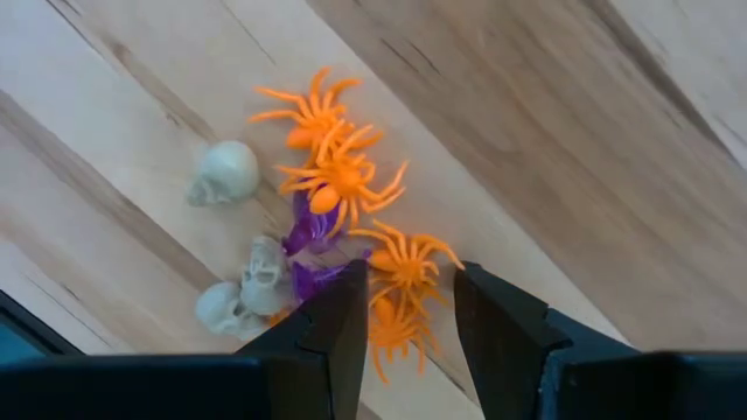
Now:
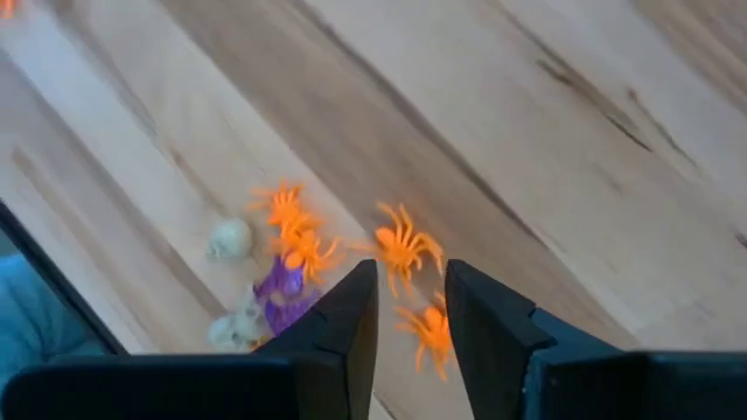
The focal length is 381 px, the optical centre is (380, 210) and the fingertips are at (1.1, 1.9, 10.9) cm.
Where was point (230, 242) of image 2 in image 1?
[229, 176]
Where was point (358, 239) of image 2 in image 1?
[437, 161]
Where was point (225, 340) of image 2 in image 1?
[224, 318]
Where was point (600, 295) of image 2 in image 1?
out of view
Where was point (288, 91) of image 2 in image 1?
out of view
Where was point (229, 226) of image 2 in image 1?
[223, 153]
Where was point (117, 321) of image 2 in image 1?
[42, 299]
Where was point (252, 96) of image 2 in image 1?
out of view
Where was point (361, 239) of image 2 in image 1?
[441, 161]
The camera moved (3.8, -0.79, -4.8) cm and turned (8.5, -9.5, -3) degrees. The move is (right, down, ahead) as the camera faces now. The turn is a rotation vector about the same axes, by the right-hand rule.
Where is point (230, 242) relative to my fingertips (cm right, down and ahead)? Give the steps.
Same point in image 1: (229, 176)
Lens distortion: small
Corrected for the turn = (229, 176) rotated by (-8.5, 9.5, 3) degrees = (299, 227)
Shift in x = 299 - 230 = 69 px
Pixels from centre = 299 - 380 = -81 px
Depth = (focal length × move right - pixels from centre × move ahead) / shift = (381 × 3.8 - (-81) × (-4.8)) / 69 = (1447.8 - 388.8) / 69 = 1059 / 69 = 15.3 cm
Right of the camera = (x - centre x) × depth / focal length = (230 - 380) × 15.3 / 381 = -6.0 cm
Down from the camera = (y - centre y) × depth / focal length = (242 - 210) × 15.3 / 381 = 1.3 cm
Offset = (right, down, depth) - fingertips = (-6.0, 1.3, 15.3) - (1.1, 1.9, 10.9) = (-7.1, -0.6, 4.4) cm
Is that point where the fingertips would close? no
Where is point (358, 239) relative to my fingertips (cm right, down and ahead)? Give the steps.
Same point in image 1: (437, 161)
Lens distortion: small
Corrected for the turn = (437, 161) rotated by (-8.5, 9.5, 3) degrees = (504, 222)
Shift in x = 504 - 358 = 146 px
Pixels from centre = 504 - 380 = 124 px
Depth = (focal length × move right - pixels from centre × move ahead) / shift = (381 × 3.8 - 124 × (-4.8)) / 146 = (1447.8 - (-595.2)) / 146 = 2043 / 146 = 14.0 cm
Right of the camera = (x - centre x) × depth / focal length = (358 - 380) × 14.0 / 381 = -0.8 cm
Down from the camera = (y - centre y) × depth / focal length = (239 - 210) × 14.0 / 381 = 1.1 cm
Offset = (right, down, depth) - fingertips = (-0.8, 1.1, 14.0) - (1.1, 1.9, 10.9) = (-1.9, -0.8, 3.1) cm
Is that point where the fingertips would close? no
